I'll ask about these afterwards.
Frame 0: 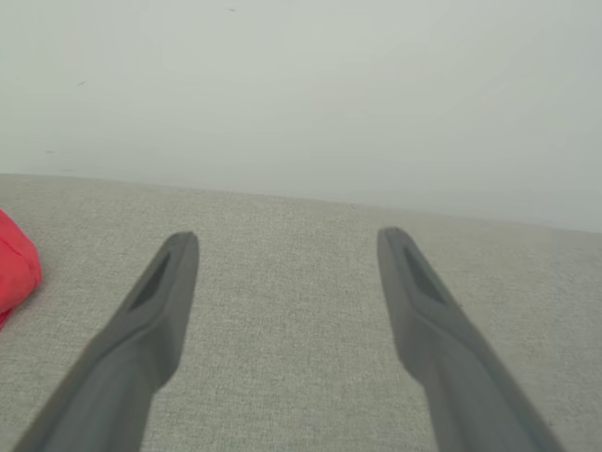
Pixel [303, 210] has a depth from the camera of 47.0 cm.
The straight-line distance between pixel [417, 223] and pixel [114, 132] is 46.5 cm.
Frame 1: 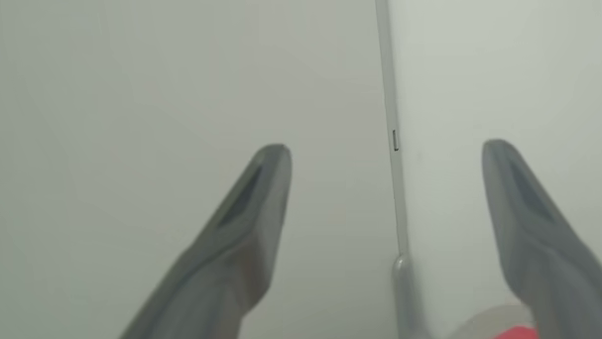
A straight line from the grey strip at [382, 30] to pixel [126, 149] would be 41.7 cm long.
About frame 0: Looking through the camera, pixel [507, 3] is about 55.5 cm away.
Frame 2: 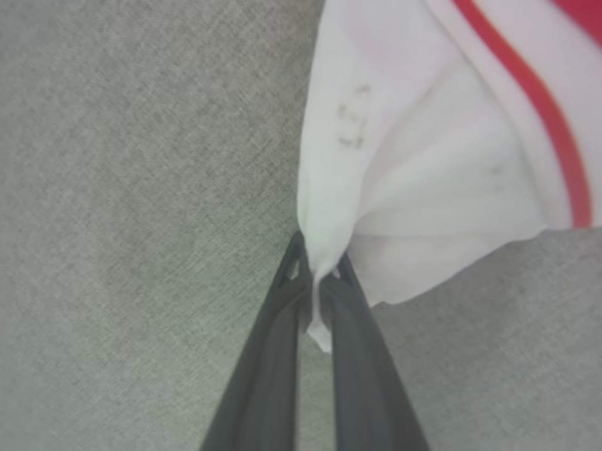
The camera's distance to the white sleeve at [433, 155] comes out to 7.7 cm.
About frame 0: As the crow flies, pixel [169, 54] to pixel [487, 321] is 51.6 cm.
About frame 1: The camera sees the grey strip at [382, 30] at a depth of 73.6 cm.
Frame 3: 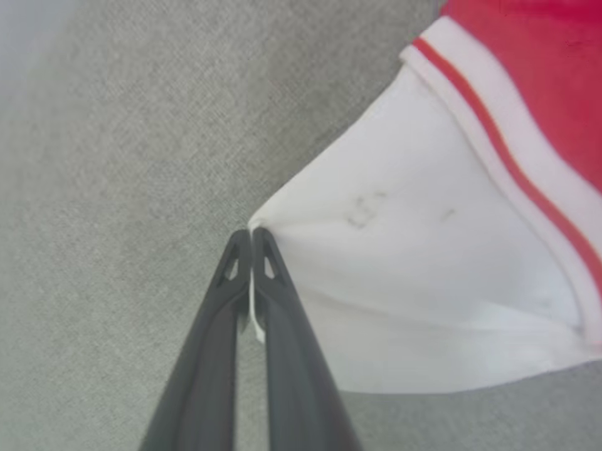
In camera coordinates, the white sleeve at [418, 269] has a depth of 11.5 cm.
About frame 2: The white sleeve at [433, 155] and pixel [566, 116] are 3.3 cm apart.
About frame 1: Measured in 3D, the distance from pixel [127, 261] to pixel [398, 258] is 46.5 cm.
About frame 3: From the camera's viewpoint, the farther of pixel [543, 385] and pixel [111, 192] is pixel [111, 192].
